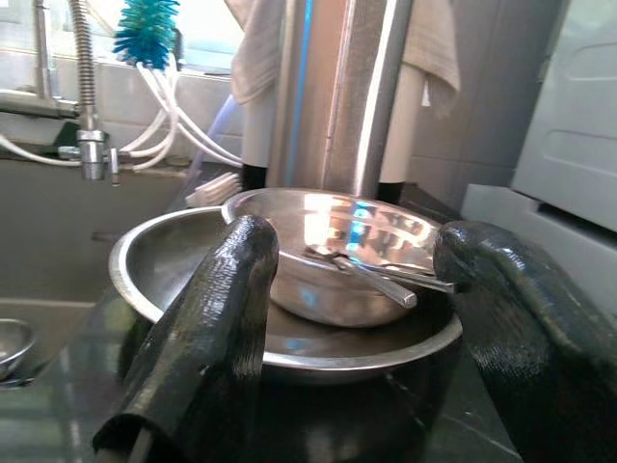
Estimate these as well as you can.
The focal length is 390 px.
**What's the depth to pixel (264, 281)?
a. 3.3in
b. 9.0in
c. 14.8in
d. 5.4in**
a.

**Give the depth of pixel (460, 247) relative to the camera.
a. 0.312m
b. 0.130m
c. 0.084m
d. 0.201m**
c.

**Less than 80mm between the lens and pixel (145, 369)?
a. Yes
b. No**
a.

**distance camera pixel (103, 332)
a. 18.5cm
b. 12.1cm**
a.

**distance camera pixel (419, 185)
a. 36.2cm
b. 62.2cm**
b.

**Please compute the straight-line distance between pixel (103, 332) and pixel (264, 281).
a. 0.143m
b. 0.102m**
a.

